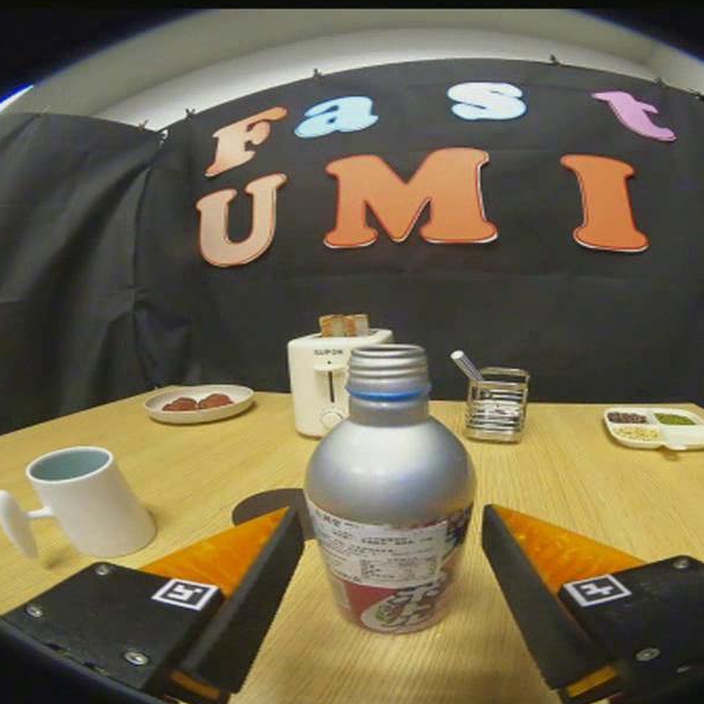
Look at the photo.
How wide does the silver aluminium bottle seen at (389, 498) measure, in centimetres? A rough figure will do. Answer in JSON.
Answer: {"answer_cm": 7}
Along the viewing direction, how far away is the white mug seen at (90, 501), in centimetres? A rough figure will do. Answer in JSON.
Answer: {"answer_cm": 19}
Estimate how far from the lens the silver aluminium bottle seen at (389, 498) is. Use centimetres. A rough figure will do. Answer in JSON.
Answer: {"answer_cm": 13}
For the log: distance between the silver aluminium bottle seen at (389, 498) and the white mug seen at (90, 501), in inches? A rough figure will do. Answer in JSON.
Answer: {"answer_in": 8}
